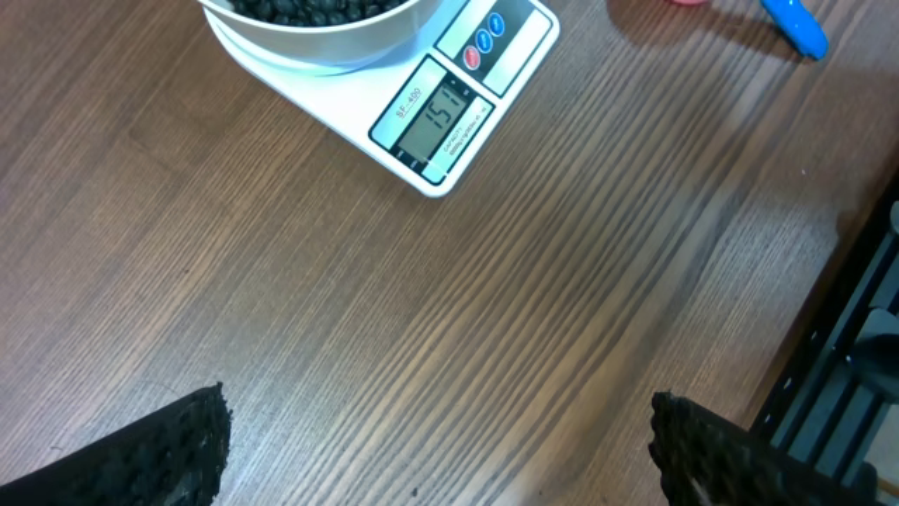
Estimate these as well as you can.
Depth-wise, along the approach, the scale at pixel column 416, row 104 lies in front of the fingers by 0.225 metres.
Depth-wise, along the approach, the bowl at pixel column 342, row 44 lies in front of the fingers by 0.159 metres.
Aiming the end effector at the scale at pixel column 416, row 104 requires, in the camera image, a move up.
For the fingers to line up with the scale at pixel column 416, row 104, the hand should shift 0.022 metres to the left.
For alignment with the bowl at pixel column 342, row 44, the direction of travel is left.
